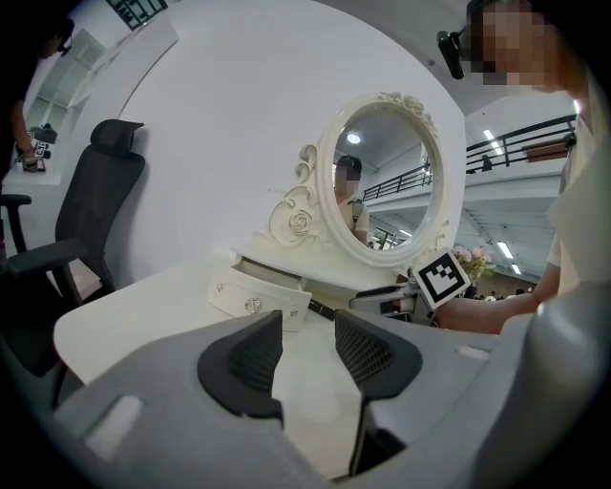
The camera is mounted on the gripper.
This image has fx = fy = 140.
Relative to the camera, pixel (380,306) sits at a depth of 21.6 cm.
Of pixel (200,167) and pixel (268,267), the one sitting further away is pixel (200,167).
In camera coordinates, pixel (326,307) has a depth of 32.0 cm.
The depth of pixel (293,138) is 40.9 cm.
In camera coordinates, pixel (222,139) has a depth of 38.9 cm.
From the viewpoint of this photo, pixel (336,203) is 40.5 cm away.
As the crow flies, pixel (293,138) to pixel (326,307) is 50.4 cm.
